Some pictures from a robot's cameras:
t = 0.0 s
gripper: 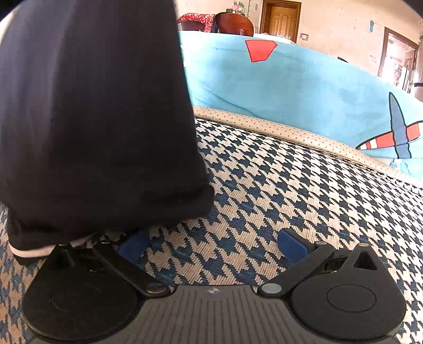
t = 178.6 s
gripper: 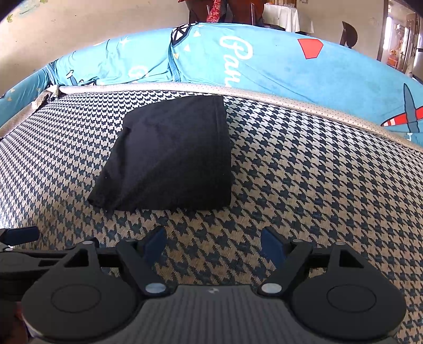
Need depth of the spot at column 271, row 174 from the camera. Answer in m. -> Around 0.266 m
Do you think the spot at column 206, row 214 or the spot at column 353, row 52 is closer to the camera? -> The spot at column 206, row 214
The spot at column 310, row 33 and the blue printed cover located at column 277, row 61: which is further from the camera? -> The spot at column 310, row 33
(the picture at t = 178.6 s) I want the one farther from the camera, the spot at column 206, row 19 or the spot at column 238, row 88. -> The spot at column 206, row 19
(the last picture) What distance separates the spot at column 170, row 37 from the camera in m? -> Around 0.407 m
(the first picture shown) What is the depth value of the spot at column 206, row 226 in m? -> Around 0.152 m
